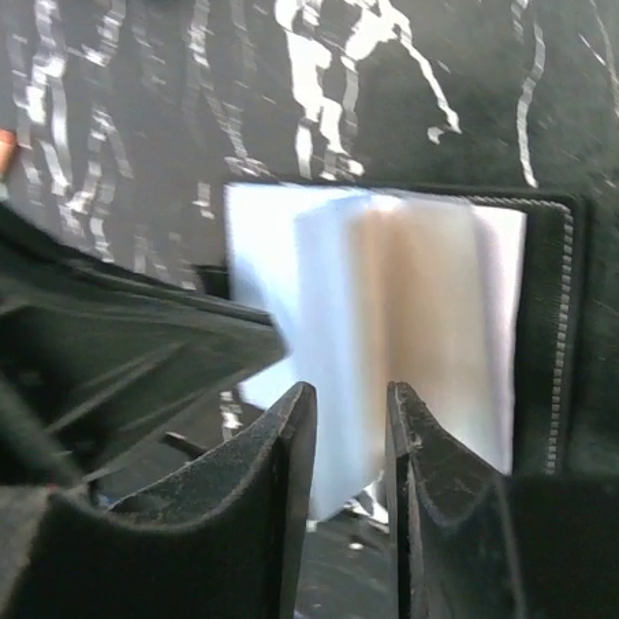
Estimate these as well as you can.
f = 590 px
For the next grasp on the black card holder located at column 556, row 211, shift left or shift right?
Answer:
Right
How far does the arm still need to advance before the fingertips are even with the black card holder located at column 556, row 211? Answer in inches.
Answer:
2.2 inches
